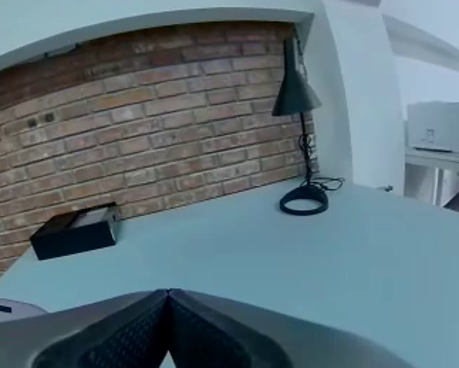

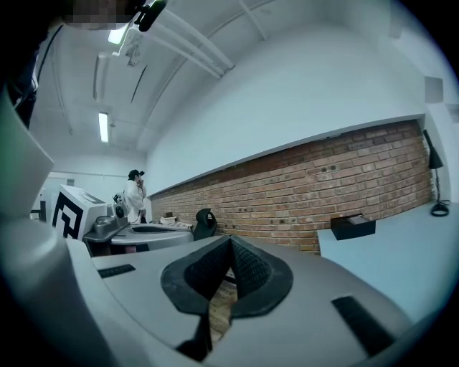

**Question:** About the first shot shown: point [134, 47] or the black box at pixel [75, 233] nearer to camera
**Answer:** The black box at pixel [75, 233] is nearer the lens.

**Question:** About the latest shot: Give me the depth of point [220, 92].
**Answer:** It's about 116.7 centimetres away.

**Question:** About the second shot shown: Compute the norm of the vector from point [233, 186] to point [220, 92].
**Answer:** Estimated: 123.2 centimetres.

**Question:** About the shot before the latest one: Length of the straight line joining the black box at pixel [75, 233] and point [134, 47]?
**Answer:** About 66.5 centimetres.

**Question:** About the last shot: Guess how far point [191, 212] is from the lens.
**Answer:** It's 160.5 centimetres away.

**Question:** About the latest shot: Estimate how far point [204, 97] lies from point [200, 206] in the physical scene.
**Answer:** That's roughly 163.8 centimetres.

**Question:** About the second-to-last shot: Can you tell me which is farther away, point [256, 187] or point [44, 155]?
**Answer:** Point [256, 187], by depth.

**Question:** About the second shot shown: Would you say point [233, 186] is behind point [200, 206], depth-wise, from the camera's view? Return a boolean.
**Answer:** False

